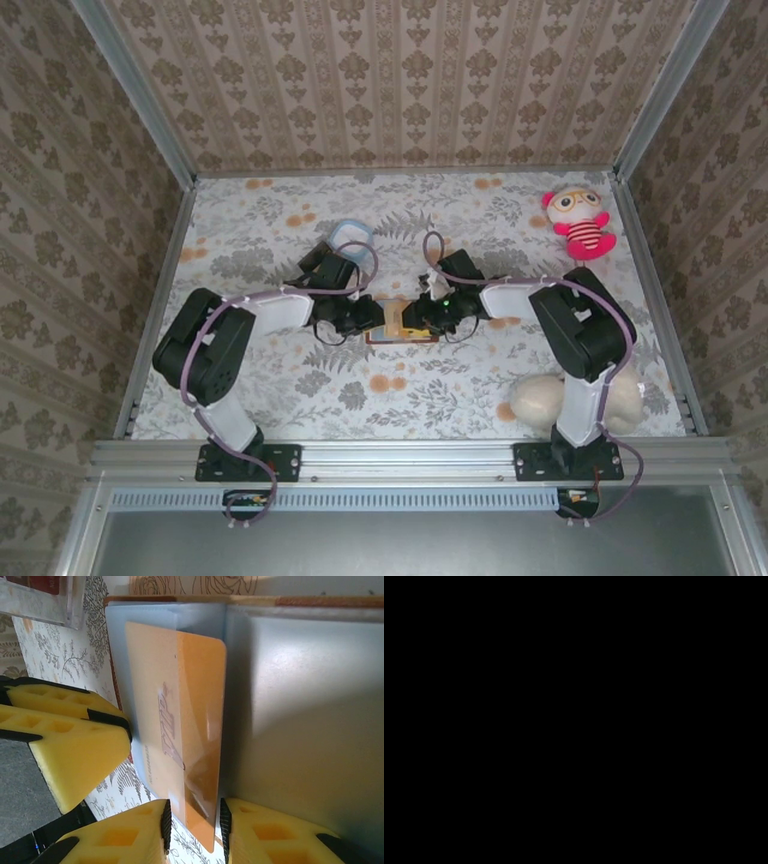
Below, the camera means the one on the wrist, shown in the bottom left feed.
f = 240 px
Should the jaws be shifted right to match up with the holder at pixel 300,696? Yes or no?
Yes.
